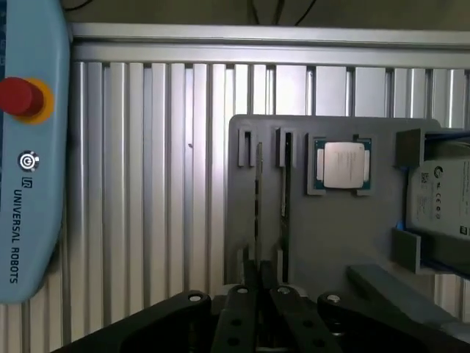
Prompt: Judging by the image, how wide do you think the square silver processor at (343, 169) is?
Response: 4.7 centimetres.

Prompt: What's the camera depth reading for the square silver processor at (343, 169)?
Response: 26.4 centimetres.

